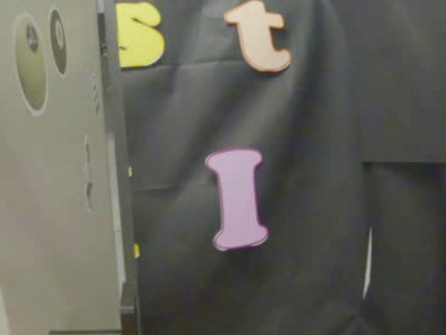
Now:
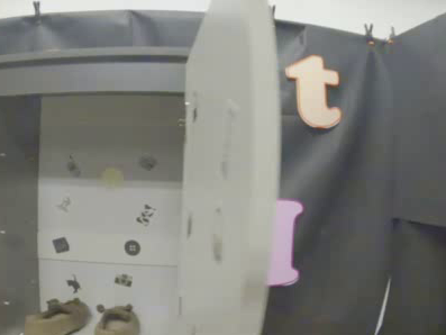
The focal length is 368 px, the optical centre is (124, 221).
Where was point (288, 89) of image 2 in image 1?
[229, 34]
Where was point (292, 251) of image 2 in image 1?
[256, 206]
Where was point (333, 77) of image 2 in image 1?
[277, 19]
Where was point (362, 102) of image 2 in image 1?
[313, 45]
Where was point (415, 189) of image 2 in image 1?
[384, 128]
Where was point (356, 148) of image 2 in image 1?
[313, 92]
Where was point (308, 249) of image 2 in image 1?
[273, 203]
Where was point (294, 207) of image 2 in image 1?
[252, 157]
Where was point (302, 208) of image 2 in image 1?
[261, 158]
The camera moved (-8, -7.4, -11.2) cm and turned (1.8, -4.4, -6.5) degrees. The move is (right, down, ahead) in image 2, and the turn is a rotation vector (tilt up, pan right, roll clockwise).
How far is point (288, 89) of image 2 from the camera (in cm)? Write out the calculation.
Match in image 1: (229, 34)
Lens distortion: too large to triangulate
Depth ≈ 103.0 cm
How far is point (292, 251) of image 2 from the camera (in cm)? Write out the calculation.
Match in image 1: (256, 206)
Lens distortion: too large to triangulate
Depth ≈ 109.9 cm
